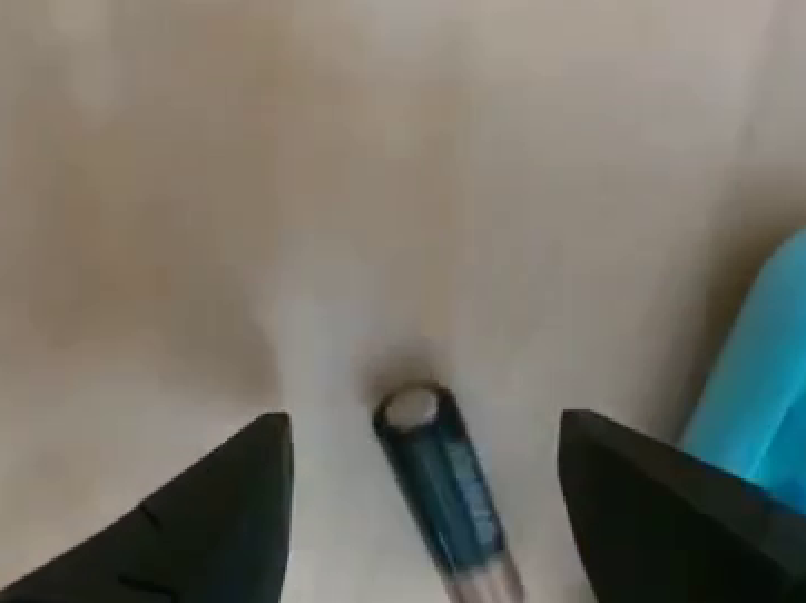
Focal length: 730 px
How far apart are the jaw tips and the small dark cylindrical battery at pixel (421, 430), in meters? Roughly 0.002 m
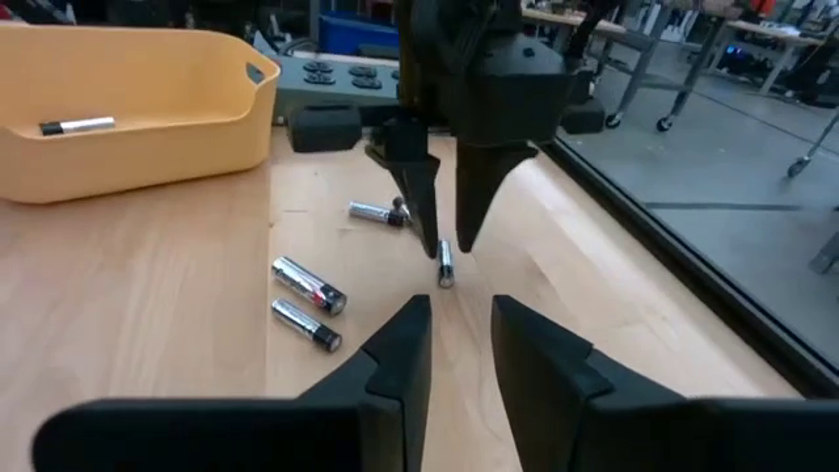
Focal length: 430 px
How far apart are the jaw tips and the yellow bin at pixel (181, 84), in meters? Roughly 0.398 m
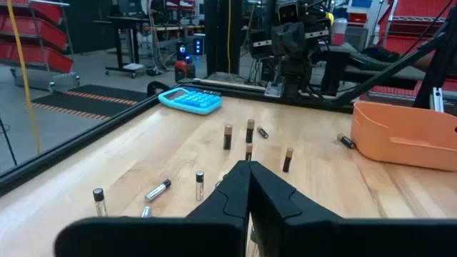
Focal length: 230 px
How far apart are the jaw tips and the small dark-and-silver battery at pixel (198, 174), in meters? Roughly 0.200 m
